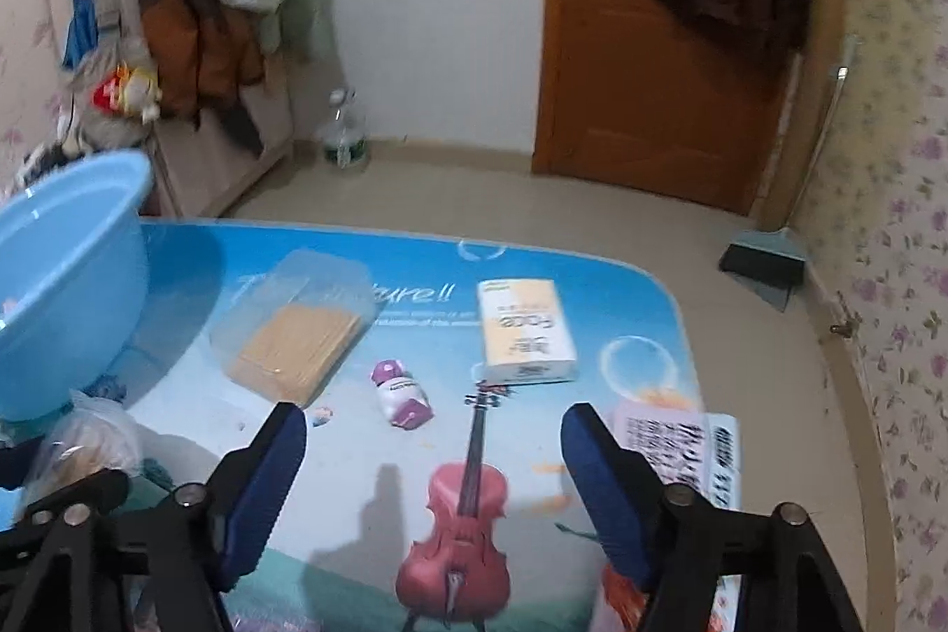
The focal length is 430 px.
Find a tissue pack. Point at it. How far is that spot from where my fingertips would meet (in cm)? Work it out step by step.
Where the fingertips would meet: pixel (435, 411), depth ≈ 12.9 cm
Tissue pack: pixel (525, 330), depth ≈ 22.3 cm
Forward = object depth − fingertip depth = 22.3 − 12.9 = 9.4 cm
Right of the fingertips ≈ 4.9 cm
Down from the fingertips ≈ -1.7 cm
Total distance = √(forward² + right² + down²) = √(9.4² + 4.9² + (-1.7)²) = 10.7 cm
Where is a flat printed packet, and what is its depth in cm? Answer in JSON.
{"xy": [683, 436], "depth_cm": 17.8}
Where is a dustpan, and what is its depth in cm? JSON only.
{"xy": [767, 261], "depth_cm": 100.6}
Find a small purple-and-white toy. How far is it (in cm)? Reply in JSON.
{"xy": [399, 390], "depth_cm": 20.0}
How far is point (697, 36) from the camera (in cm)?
99.5
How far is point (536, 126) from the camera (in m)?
1.407
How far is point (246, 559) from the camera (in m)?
0.063
